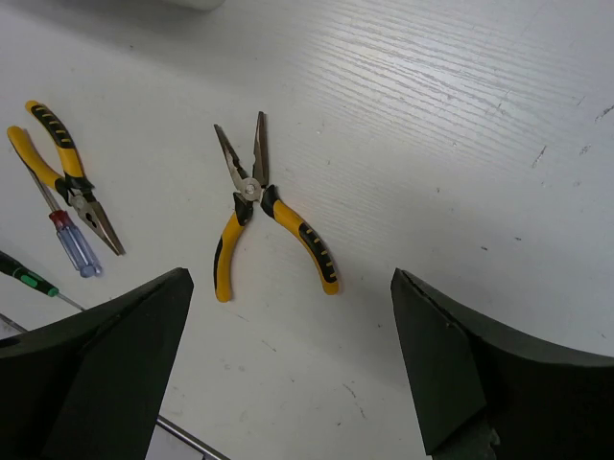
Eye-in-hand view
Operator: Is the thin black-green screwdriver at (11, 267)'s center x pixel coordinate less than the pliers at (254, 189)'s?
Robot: yes
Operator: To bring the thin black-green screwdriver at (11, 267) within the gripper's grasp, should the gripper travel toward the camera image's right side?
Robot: no
